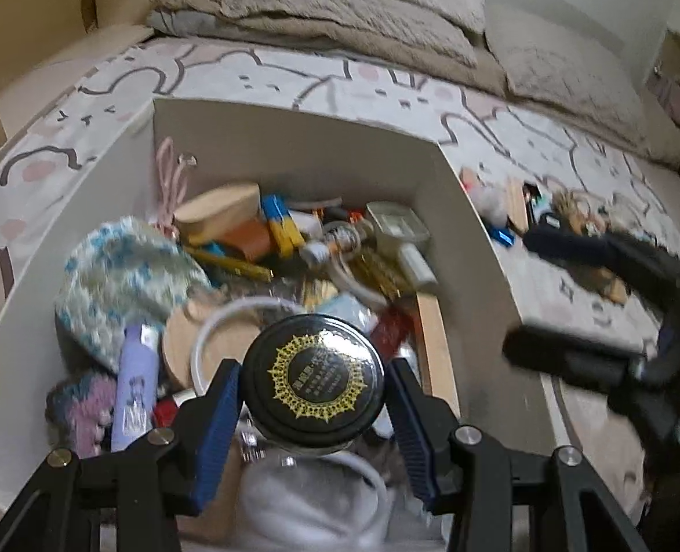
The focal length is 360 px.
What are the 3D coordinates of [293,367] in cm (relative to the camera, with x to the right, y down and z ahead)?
(-1.5, 2.9, 11.1)

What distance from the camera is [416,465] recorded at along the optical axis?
0.080m

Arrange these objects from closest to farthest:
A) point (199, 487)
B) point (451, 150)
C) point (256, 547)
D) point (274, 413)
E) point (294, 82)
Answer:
point (199, 487)
point (274, 413)
point (256, 547)
point (451, 150)
point (294, 82)

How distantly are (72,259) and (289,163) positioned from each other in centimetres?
20.9

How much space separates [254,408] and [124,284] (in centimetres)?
13.7

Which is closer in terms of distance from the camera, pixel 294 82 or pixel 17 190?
pixel 17 190

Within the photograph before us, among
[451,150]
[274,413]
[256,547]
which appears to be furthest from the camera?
[451,150]

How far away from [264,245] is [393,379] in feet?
0.632

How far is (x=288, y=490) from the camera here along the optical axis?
0.623 ft

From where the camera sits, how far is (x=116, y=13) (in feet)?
2.130

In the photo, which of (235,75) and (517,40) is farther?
(517,40)

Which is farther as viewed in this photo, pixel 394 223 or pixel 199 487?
pixel 394 223

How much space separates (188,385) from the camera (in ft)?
0.559

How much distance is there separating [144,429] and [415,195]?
30.3 cm

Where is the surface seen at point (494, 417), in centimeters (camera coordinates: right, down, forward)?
(9.3, 8.3, 18.7)

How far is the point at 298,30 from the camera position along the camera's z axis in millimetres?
691

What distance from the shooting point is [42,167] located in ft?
0.984

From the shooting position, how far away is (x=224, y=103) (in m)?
0.265

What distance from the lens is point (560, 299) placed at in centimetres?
37.6

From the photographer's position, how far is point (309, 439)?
0.099 m

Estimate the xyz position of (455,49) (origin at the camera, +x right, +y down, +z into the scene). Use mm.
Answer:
(320, -596, 771)

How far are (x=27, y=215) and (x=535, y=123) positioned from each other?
989 mm

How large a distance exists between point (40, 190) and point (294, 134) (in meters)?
0.288
